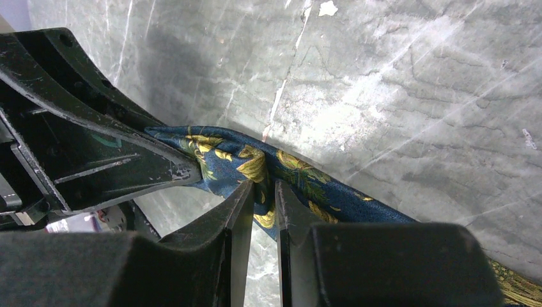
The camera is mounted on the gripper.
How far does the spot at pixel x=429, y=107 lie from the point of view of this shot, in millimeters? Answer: 101
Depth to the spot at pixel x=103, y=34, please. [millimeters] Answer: 268
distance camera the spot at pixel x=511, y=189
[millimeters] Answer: 90
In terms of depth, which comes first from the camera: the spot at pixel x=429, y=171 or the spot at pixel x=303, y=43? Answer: spot at pixel x=429, y=171
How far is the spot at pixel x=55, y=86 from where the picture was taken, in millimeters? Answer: 146
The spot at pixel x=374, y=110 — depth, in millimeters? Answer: 114
